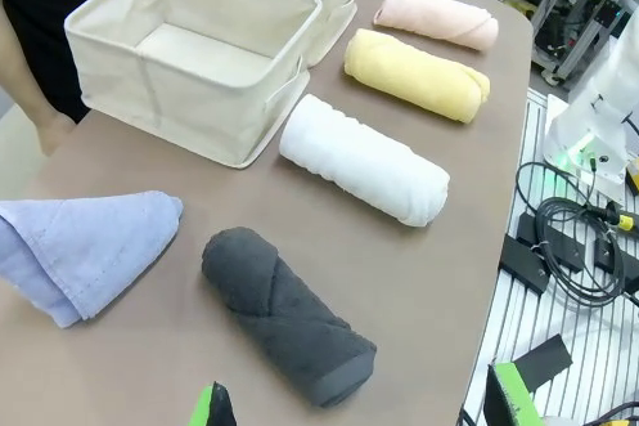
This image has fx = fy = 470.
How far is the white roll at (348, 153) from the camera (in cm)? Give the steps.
Actual span: about 21.2 cm
Edge pixels: (288, 120), (443, 206)
Span in the image = sqrt((443 - 288)^2 + (206 - 120)^2) = 177 px
Distance from the camera = focal length * actual span / span in the image = 470 * 21.2 / 177 = 56.3 cm
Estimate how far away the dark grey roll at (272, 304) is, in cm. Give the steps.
Actual span: about 20.6 cm
Edge pixels: (209, 240), (356, 388)
Span in the image = sqrt((356 - 209)^2 + (388 - 240)^2) = 209 px
Distance from the camera = focal length * actual span / span in the image = 470 * 20.6 / 209 = 46.3 cm
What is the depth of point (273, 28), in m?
0.625
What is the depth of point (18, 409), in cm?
41.0
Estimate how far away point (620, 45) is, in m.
0.712
